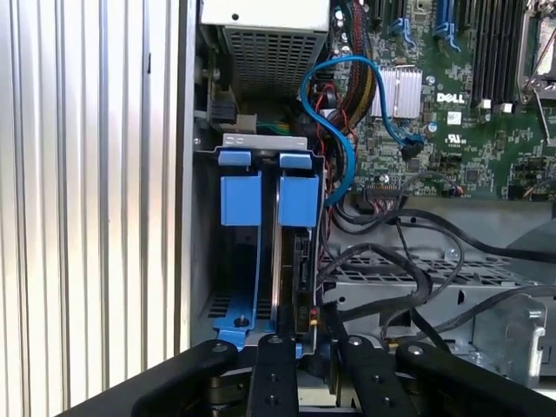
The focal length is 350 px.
Given the spot at (328, 55) and the disk located at (300, 260), return the one farther from the camera. Answer: the spot at (328, 55)
What distance is the spot at (156, 291) from the camera at (centimeters)? Say it as you would aloud. Answer: thirty-three centimetres
How far does the camera sit from the spot at (134, 235) (centimeters)? Say it as you would aloud. Answer: thirty-three centimetres
What's the camera's distance to the spot at (273, 32) (centimeters)? Say it as you would aloud. Answer: seventeen centimetres
Tell me how far into the scene the spot at (486, 246) sits, measured from the camera. Answer in centimeters. Say it as you would aloud. Answer: thirty-two centimetres
